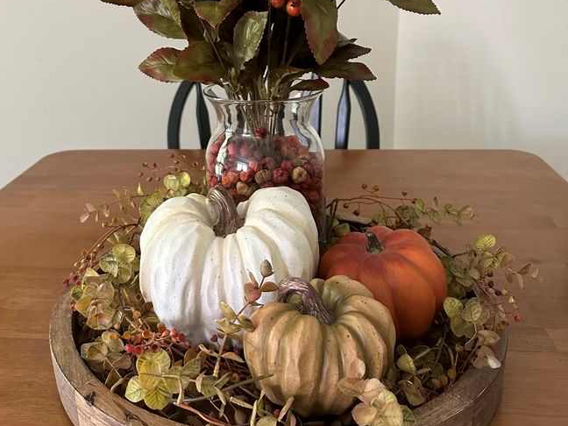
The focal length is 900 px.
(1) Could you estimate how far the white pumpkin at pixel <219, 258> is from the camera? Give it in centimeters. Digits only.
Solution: 78.6
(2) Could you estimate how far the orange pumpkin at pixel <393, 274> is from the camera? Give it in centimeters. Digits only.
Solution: 81.9
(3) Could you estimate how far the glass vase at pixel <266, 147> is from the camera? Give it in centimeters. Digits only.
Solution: 88.5
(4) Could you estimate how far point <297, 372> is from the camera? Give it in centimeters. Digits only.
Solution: 70.0
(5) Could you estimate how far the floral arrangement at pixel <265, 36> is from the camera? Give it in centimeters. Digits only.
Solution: 84.8
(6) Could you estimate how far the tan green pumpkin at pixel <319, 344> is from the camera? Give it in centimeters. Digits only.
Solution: 71.0
